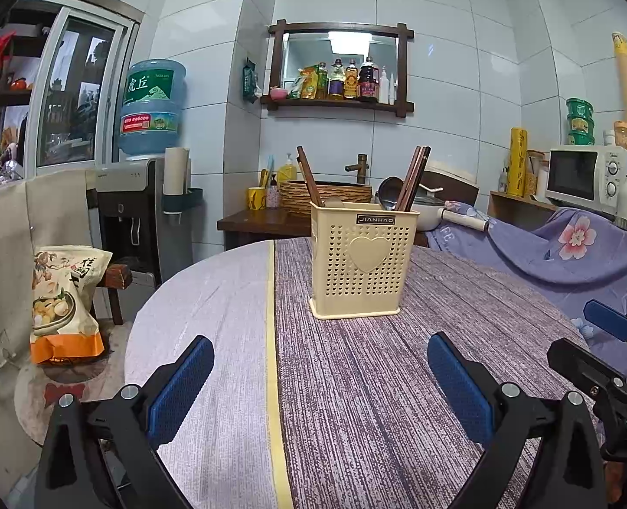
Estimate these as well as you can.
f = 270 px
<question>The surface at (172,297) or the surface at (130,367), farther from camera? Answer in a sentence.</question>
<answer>Comparing the surface at (172,297) with the surface at (130,367), the object at greater depth is the surface at (172,297).</answer>
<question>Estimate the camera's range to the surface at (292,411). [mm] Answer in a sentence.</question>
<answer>The distance from the camera to the surface at (292,411) is 208 mm.</answer>
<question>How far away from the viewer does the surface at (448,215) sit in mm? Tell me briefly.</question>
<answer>The surface at (448,215) sits 864 mm from the camera.</answer>
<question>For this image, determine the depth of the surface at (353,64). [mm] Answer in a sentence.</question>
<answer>The range from the camera to the surface at (353,64) is 1078 mm.</answer>
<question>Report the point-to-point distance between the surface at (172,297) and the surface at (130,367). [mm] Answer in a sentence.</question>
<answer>Between the surface at (172,297) and the surface at (130,367), the distance is 174 mm.</answer>
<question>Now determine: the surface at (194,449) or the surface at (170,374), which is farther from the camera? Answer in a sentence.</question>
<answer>Depth comparison of the surface at (194,449) and the surface at (170,374): the farther is the surface at (194,449).</answer>
